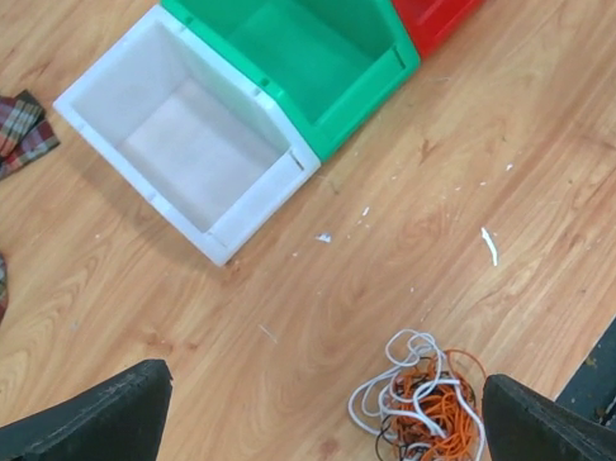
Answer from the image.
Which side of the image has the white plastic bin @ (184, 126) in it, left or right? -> left
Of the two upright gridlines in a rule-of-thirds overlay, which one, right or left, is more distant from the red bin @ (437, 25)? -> left
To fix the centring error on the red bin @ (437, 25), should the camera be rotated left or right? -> right
